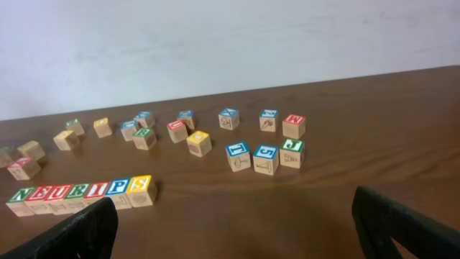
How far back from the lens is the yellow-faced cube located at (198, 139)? 39.2 centimetres.
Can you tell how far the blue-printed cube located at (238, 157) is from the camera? 34.7 centimetres.
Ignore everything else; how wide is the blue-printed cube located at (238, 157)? 3.3 centimetres.
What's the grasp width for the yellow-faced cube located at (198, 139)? 3.8 centimetres.
